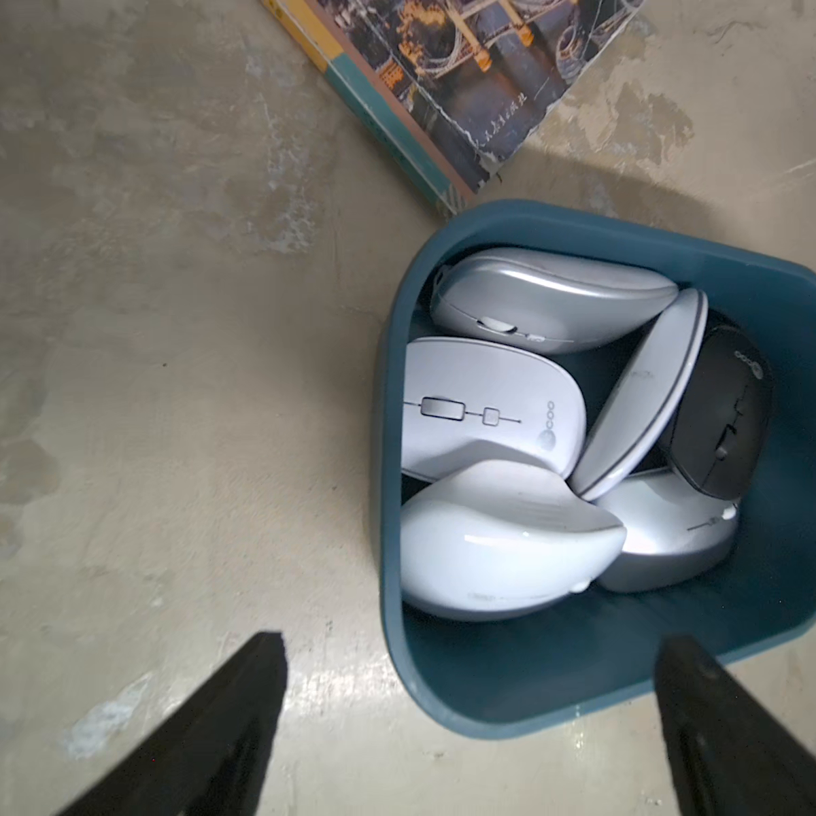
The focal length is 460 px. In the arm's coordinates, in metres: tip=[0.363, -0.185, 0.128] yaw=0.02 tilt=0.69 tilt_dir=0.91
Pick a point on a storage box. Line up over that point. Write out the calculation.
Storage box: pixel (504, 678)
Spot straight below the gripper: (360, 539)
Error right in the picture ≈ 0.041 m
Error up in the picture ≈ -0.041 m
Picture right, in the arm's axes = (cos(yaw), sin(yaw)) = (cos(0.02), sin(0.02)) = (1.000, 0.020)
Picture up, in the arm's axes = (-sin(yaw), cos(yaw)) = (-0.020, 1.000)
Move = error right × picture right + error up × picture up = 0.041 × (1.000, 0.020) + (-0.041) × (-0.020, 1.000) = (0.042, -0.040) m
Goal = tip + move = (0.363, -0.185) + (0.042, -0.040) = (0.405, -0.225) m
Length of the move = √(0.042² + (-0.040)²) = 0.058 m
Lined up already (within 0.02 m)? 0.058 ≥ 0.02, so no
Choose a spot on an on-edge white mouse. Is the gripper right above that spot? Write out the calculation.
On-edge white mouse: pixel (508, 545)
Spot straight below the gripper: (360, 539)
Error right in the picture ≈ 0.039 m
Error up in the picture ≈ 0.005 m
Picture right, in the arm's axes = (cos(yaw), sin(yaw)) = (cos(0.02), sin(0.02)) = (1.000, 0.020)
Picture up, in the arm's axes = (-sin(yaw), cos(yaw)) = (-0.020, 1.000)
Move = error right × picture right + error up × picture up = 0.039 × (1.000, 0.020) + 0.005 × (-0.020, 1.000) = (0.039, 0.006) m
Goal = tip + move = (0.363, -0.185) + (0.039, 0.006) = (0.402, -0.179) m
Length of the move = √(0.039² + 0.006²) = 0.039 m
Lined up (within 0.02 m)? 0.039 ≥ 0.02, so no
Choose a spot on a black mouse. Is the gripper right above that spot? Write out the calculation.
Black mouse: pixel (712, 437)
Spot straight below the gripper: (360, 539)
Error right in the picture ≈ 0.164 m
Error up in the picture ≈ 0.037 m
Picture right, in the arm's axes = (cos(yaw), sin(yaw)) = (cos(0.02), sin(0.02)) = (1.000, 0.020)
Picture up, in the arm's axes = (-sin(yaw), cos(yaw)) = (-0.020, 1.000)
Move = error right × picture right + error up × picture up = 0.164 × (1.000, 0.020) + 0.037 × (-0.020, 1.000) = (0.163, 0.040) m
Goal = tip + move = (0.363, -0.185) + (0.163, 0.040) = (0.526, -0.145) m
Length of the move = √(0.163² + 0.040²) = 0.168 m
Lined up (within 0.02 m)? 0.168 ≥ 0.02, so no
